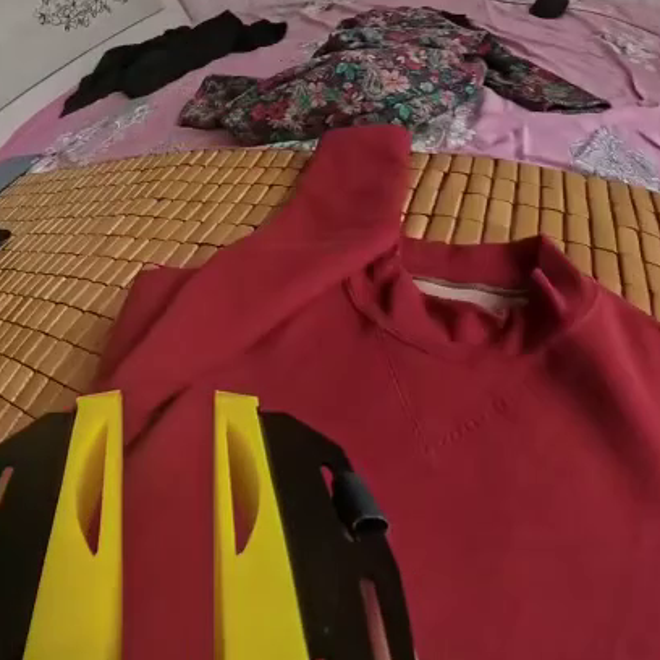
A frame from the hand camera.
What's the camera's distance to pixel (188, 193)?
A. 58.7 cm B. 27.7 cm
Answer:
A. 58.7 cm
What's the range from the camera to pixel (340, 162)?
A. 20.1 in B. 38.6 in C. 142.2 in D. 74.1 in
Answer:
A. 20.1 in
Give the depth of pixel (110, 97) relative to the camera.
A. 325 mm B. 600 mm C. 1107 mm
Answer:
C. 1107 mm
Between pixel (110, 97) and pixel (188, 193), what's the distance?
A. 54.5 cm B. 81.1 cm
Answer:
B. 81.1 cm
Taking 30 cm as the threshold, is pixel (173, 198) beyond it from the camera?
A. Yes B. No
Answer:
A. Yes
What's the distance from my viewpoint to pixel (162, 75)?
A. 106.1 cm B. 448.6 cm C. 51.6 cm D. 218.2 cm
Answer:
A. 106.1 cm
